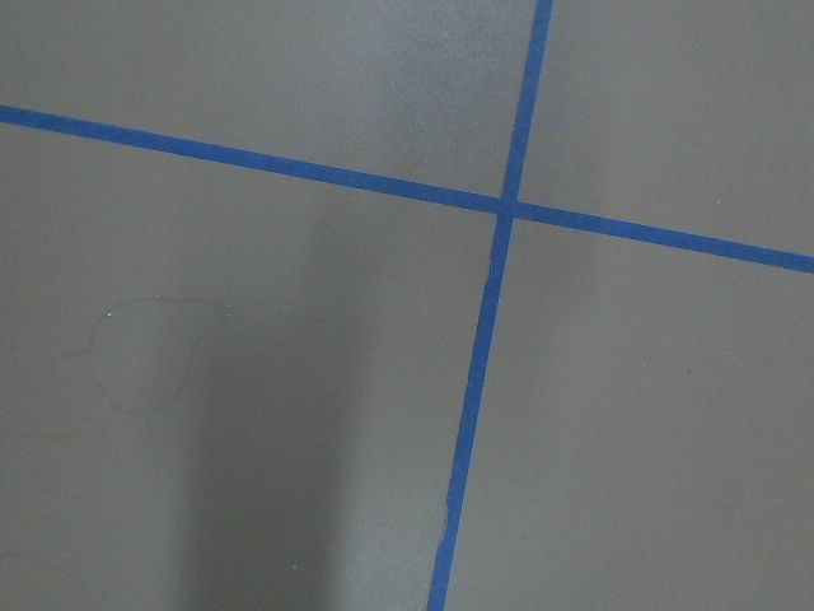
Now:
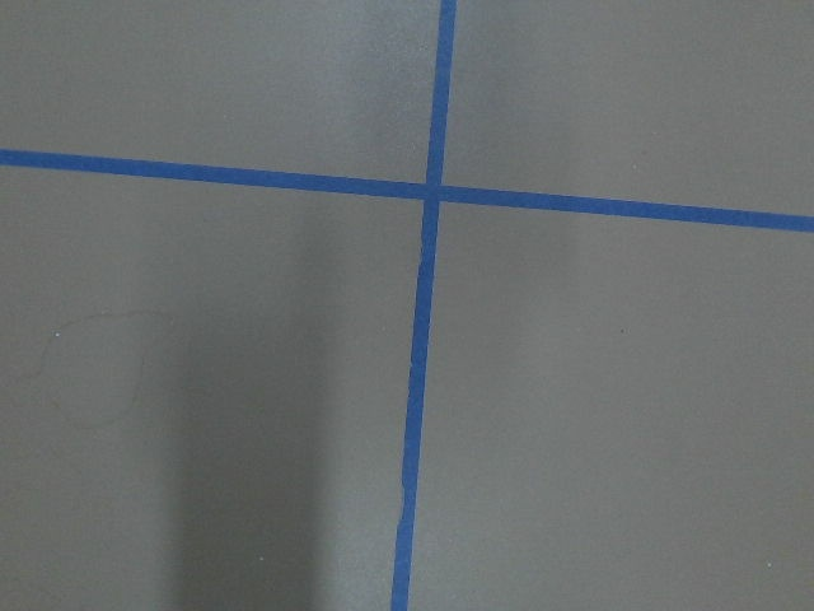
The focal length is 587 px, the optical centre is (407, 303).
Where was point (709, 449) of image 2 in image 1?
[766, 502]
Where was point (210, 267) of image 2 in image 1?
[271, 262]
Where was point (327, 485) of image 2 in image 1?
[369, 498]
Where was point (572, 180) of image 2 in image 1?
[652, 209]
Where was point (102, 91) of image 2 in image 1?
[179, 69]
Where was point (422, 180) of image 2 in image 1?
[498, 194]
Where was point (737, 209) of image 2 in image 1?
out of view
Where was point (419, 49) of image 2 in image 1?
[507, 58]
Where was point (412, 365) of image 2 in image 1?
[468, 384]
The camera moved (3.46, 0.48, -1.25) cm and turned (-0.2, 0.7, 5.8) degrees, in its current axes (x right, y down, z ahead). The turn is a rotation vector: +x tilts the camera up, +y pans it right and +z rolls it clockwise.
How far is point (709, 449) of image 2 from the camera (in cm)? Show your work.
Match in image 1: (766, 502)
Lens distortion: small
Corrected for the turn = (766, 502) rotated by (0.2, -0.7, -5.8) degrees = (774, 462)
Shift in x = 774 - 709 = 65 px
Pixels from centre = 774 - 407 = 367 px
Depth = (focal length * move right - pixels from centre * move ahead) / shift = (587 * 3.46 - 367 * (-1.25)) / 65 = (2031.02 - (-458.75)) / 65 = 2489.77 / 65 = 38.3 cm
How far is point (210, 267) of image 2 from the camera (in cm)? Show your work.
Match in image 1: (271, 262)
Lens distortion: small
Corrected for the turn = (271, 262) rotated by (0.2, -0.7, -5.8) degrees = (260, 274)
Shift in x = 260 - 210 = 50 px
Pixels from centre = 260 - 407 = -147 px
Depth = (focal length * move right - pixels from centre * move ahead) / shift = (587 * 3.46 - (-147) * (-1.25)) / 50 = (2031.02 - 183.75) / 50 = 1847.27 / 50 = 36.9 cm
